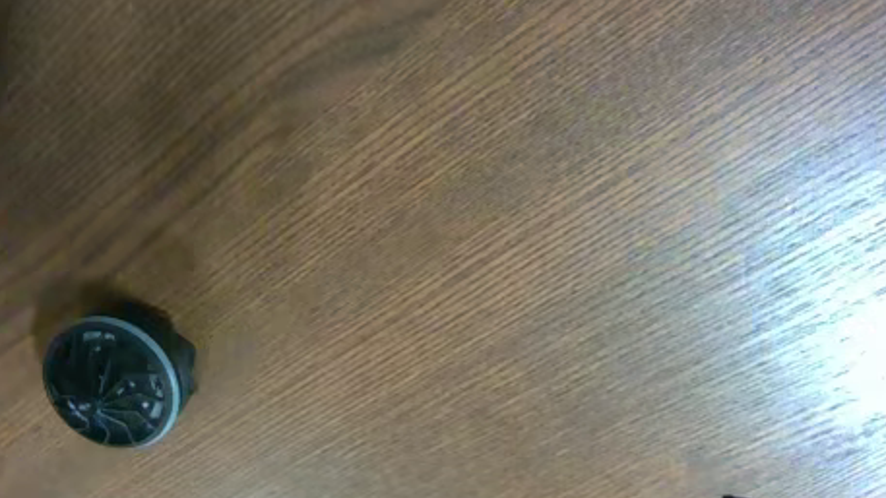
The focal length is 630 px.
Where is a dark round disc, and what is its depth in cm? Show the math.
Pixel: (111, 376)
Edge pixels: (62, 333), (163, 435)
Size in the image = √((163 − 62)² + (435 − 333)²) = 144 px
True size ≈ 5.1 cm
Depth = focal length × true size ÷ size in the image = 630 × 5.1 ÷ 144 = 22.3 cm
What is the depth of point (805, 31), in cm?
18.0
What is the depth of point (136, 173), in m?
0.224
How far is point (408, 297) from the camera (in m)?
0.223
